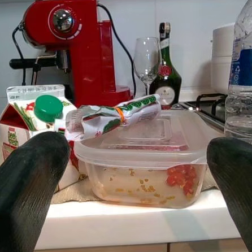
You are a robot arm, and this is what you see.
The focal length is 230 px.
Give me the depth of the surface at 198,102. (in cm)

63 centimetres

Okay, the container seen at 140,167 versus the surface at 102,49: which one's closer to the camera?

The container seen at 140,167

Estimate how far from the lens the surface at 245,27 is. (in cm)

23 centimetres

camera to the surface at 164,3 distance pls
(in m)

0.72 metres

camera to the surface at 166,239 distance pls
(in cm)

22 centimetres

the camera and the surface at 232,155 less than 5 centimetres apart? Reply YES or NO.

NO

